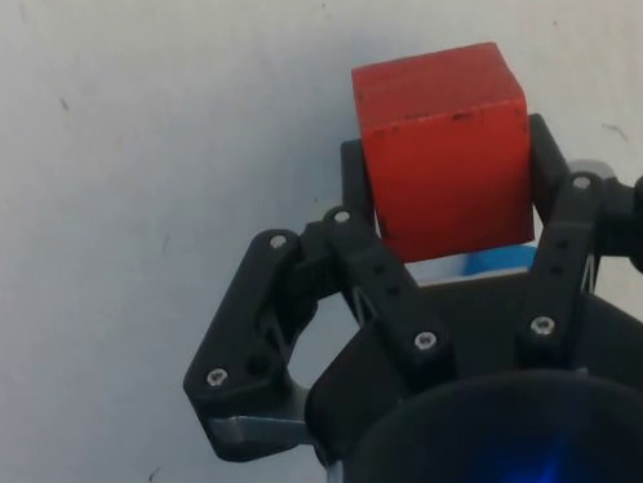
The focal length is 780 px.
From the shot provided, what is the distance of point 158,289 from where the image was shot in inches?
16.59

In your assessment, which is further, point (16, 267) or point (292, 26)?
point (16, 267)

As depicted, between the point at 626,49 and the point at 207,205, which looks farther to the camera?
the point at 207,205

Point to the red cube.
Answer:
(443, 149)

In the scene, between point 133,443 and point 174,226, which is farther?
point 133,443

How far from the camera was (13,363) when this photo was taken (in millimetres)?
447

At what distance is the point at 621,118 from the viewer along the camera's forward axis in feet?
1.213

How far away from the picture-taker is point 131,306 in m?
0.427

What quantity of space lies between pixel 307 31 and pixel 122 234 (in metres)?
0.140

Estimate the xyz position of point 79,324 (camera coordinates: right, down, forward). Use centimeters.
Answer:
(-13.1, 4.5, 43.3)

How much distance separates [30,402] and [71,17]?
23.1cm

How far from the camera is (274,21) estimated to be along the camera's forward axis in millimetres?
346

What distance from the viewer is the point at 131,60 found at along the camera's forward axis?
1.166ft

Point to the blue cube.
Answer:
[496, 260]

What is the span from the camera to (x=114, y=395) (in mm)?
461

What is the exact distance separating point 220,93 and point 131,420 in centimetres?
21.6

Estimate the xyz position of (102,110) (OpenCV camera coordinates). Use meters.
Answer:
(-0.100, -0.060, 0.368)

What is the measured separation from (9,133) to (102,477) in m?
0.233

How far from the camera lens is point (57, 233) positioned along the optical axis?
0.402 m
